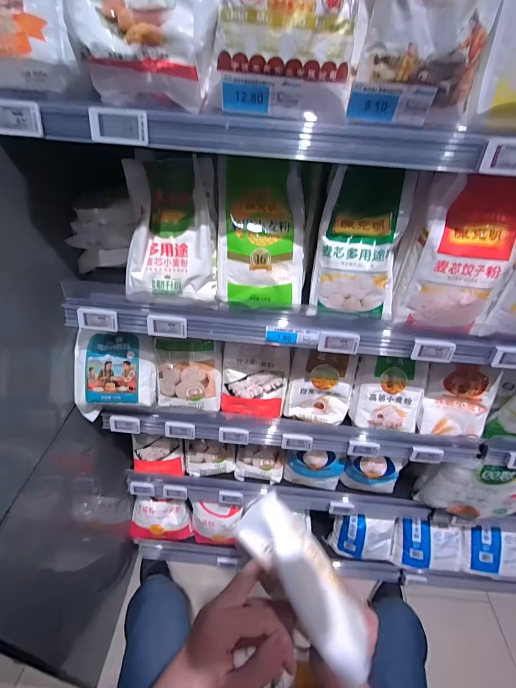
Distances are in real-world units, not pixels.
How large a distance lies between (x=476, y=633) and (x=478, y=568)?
0.712ft

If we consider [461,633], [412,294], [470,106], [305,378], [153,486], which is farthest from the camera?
[461,633]

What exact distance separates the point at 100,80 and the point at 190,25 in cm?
12.6

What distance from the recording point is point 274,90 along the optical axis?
0.38 metres

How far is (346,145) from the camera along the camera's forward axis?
0.43 meters

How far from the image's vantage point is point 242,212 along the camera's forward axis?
544 millimetres

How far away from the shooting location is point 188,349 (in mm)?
694

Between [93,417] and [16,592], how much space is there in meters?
0.66

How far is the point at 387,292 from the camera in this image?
0.55 metres

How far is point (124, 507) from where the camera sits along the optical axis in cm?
107.2

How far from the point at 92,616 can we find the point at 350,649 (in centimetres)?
114.2

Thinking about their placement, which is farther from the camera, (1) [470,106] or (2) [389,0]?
(1) [470,106]

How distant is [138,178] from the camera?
524mm

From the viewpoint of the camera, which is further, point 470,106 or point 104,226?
point 104,226

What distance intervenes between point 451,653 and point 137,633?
3.475 feet

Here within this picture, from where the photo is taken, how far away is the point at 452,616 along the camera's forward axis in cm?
109.8

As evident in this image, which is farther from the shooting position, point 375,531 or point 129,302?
point 375,531

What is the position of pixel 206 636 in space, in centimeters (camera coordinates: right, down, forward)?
(-4.4, 25.4, 28.8)

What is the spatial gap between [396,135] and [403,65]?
0.07m

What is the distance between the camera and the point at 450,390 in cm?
71.1

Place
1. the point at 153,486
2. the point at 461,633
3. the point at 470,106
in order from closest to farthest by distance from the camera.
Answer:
the point at 470,106 → the point at 153,486 → the point at 461,633

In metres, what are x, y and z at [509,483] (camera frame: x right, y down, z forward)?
(0.597, 0.332, 0.786)

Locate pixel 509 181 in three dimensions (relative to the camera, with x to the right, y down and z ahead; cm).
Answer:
(34.4, -22.2, 45.2)
